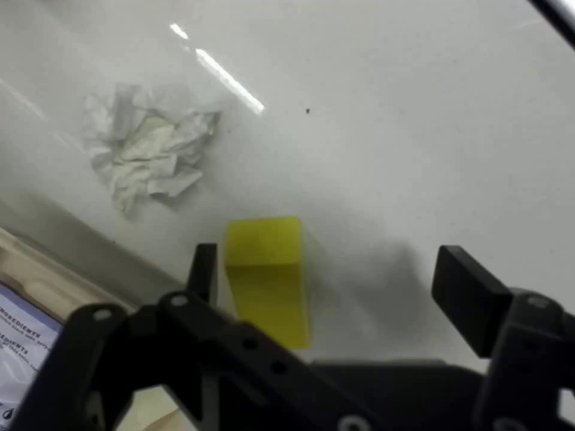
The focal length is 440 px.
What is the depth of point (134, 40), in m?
0.165
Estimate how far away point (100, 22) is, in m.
0.164
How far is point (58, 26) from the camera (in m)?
0.166
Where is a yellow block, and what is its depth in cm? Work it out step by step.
Position in the image: (265, 249)
Edges: (230, 287), (303, 282)
Size in the image = √((303 − 230)² + (287 − 282)²) = 73 px
Real size ≈ 2.9 cm
Depth = focal length × real size / size in the image = 440 × 2.9 / 73 = 17.5 cm
